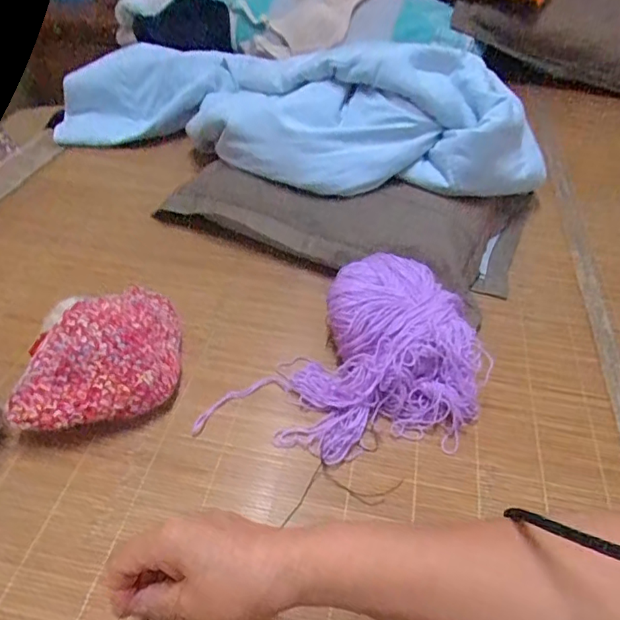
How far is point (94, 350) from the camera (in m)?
0.48
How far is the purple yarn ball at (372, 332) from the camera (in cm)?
53.0
